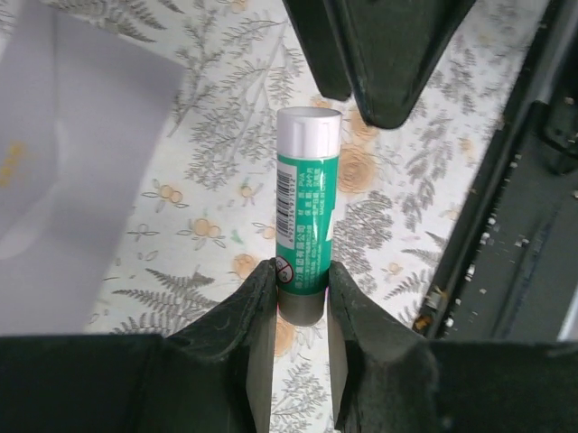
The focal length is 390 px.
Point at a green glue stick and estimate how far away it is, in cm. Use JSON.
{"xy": [307, 124], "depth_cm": 10.8}
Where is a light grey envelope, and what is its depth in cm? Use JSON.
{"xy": [33, 209], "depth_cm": 26.6}
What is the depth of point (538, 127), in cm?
36.0
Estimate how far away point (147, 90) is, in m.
0.281
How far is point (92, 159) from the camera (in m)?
0.274
